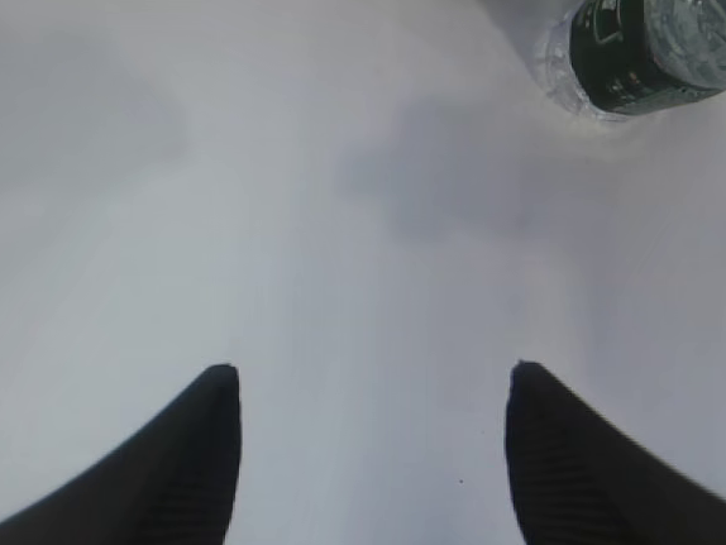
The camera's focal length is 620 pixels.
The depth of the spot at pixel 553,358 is 29.7 cm.
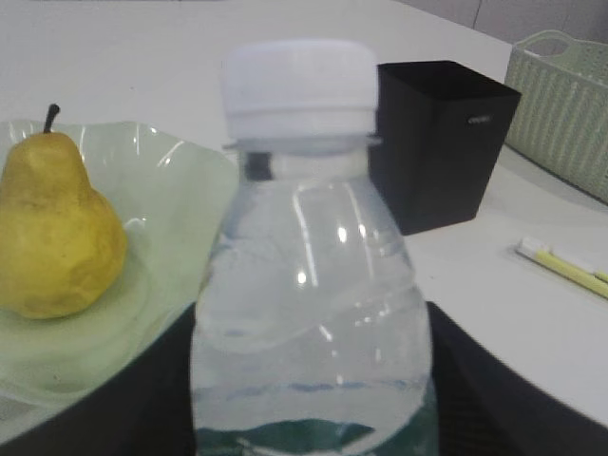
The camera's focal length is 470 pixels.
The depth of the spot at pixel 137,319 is 24.4 cm.
